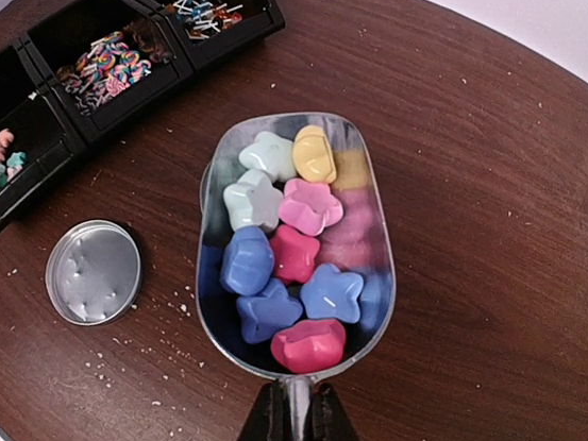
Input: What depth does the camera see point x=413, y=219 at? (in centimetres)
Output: About 29.5 cm.
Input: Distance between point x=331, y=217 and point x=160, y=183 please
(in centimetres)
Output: About 21.7 cm.
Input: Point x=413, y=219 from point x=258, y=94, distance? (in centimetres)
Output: About 19.1 cm.
